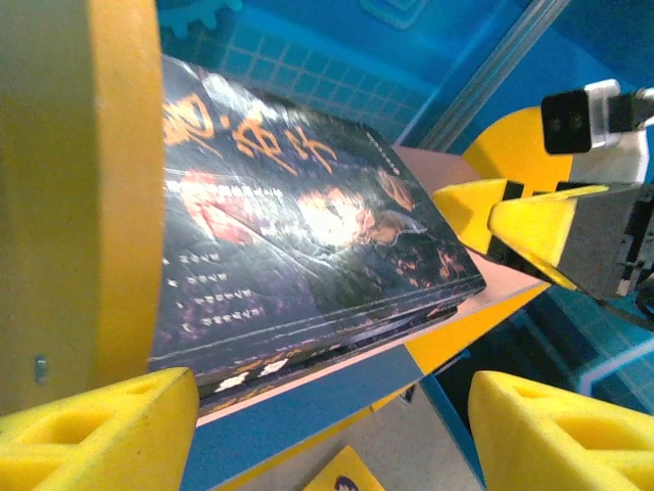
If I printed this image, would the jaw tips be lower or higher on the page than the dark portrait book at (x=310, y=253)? lower
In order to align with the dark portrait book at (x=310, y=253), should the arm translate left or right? left
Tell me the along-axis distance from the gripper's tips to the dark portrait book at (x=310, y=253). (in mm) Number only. 87
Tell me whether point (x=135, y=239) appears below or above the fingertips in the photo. above
